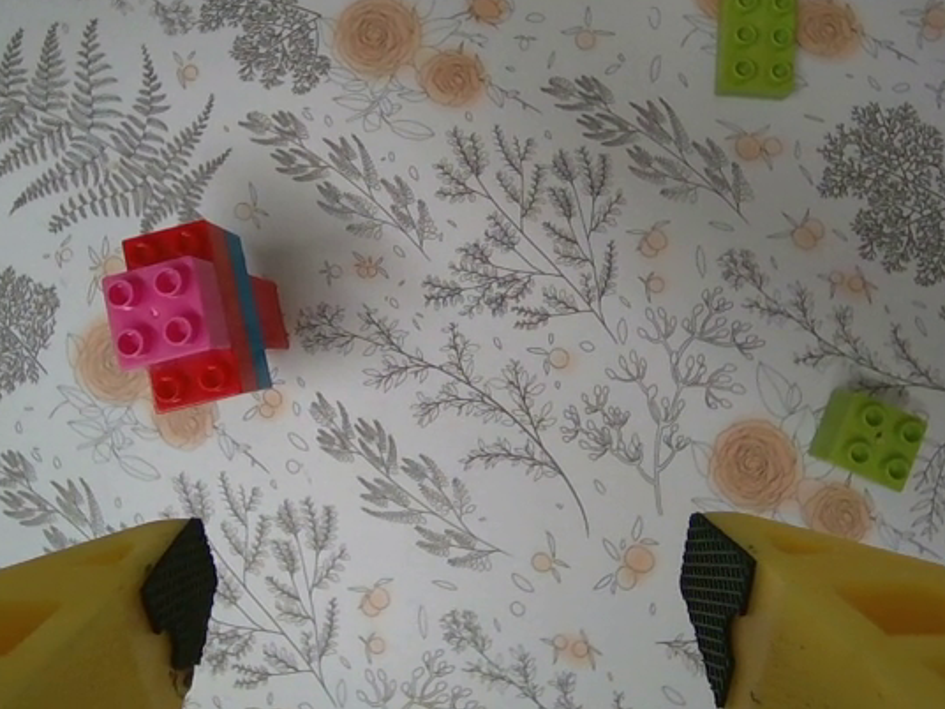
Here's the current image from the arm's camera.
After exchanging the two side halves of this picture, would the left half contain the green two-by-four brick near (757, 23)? yes
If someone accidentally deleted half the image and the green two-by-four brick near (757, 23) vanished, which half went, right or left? right
